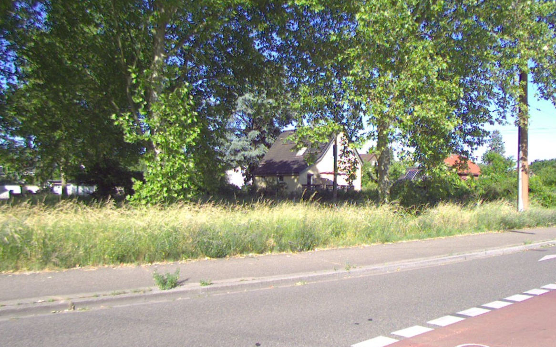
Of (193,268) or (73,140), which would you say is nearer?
(193,268)

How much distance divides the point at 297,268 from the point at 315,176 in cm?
3793

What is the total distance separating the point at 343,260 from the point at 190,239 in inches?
130

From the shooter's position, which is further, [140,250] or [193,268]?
[140,250]

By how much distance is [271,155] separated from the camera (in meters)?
53.3

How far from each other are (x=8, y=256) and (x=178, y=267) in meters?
2.95

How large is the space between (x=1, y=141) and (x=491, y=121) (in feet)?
146

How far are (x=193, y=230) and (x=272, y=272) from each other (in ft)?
7.77

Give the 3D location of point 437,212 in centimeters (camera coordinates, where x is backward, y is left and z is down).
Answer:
(-1551, -530, 123)

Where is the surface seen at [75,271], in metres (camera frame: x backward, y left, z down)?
(-8.34, 3.55, 1.66)

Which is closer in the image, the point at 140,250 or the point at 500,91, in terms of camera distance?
the point at 140,250

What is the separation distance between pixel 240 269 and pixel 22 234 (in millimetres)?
4428

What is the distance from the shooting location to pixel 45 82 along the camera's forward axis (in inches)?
1081

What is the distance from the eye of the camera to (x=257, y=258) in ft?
33.0

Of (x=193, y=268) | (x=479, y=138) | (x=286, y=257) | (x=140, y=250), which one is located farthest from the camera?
(x=479, y=138)

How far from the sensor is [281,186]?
4493 centimetres

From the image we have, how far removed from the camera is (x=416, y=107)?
14.2 meters

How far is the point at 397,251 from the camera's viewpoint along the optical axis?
1140cm

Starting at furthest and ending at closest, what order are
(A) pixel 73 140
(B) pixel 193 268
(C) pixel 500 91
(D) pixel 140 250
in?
(A) pixel 73 140 > (C) pixel 500 91 > (D) pixel 140 250 > (B) pixel 193 268

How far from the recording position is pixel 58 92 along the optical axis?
79.6ft

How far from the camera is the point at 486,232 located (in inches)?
635

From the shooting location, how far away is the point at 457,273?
9.04 metres

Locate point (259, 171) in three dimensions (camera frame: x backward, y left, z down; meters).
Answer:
(-49.82, 1.88, -0.16)
